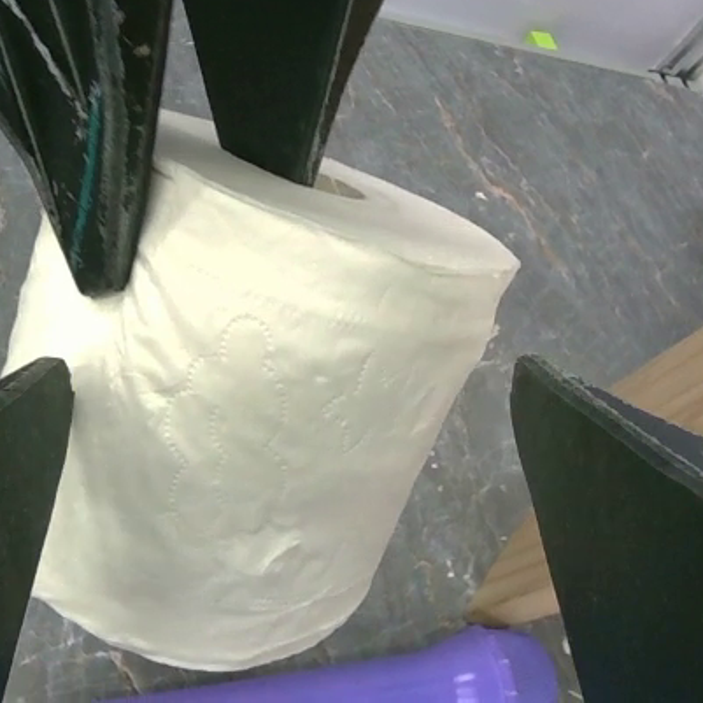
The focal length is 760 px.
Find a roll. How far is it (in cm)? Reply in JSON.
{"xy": [272, 362], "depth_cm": 13.9}
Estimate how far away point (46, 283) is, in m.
0.163
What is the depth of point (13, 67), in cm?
13.7
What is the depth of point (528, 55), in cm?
70.6
